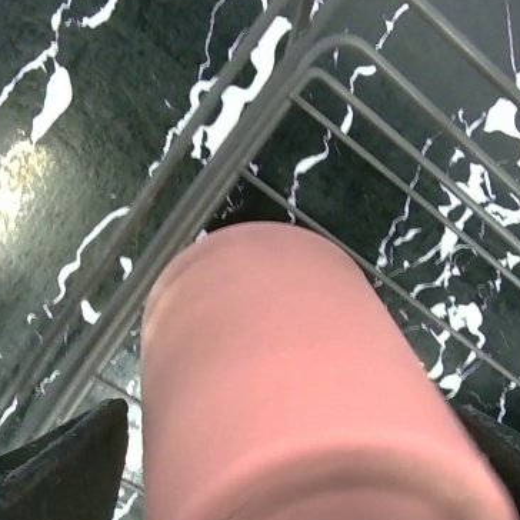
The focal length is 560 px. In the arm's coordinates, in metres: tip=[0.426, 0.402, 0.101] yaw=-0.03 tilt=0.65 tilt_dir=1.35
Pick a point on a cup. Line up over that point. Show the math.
Cup: at (313, 465)
Where the gripper would land: (283, 414)
Offset right in the image ~ -0.005 m (measured parallel to the ground, though from here the point appears right of the landing spot)
Offset up in the image ~ 0.019 m (measured parallel to the ground, though from here the point appears below the landing spot)
Image right, in the arm's axes = (cos(yaw), sin(yaw)) = (cos(-0.03), sin(-0.03)) = (1.000, -0.030)
Image up, in the arm's axes = (-sin(yaw), cos(yaw)) = (0.030, 1.000)
Move = offset right * image right + offset up * image up = -0.005 * (1.000, -0.030) + 0.019 * (0.030, 1.000) = (-0.004, 0.019) m
Goal = tip + move = (0.426, 0.402) + (-0.004, 0.019) = (0.422, 0.421) m
Distance to move = sqrt((-0.004)**2 + 0.019**2) = 0.019 m
Already lined up (within 0.02 m)? 0.019 < 0.02, so yes
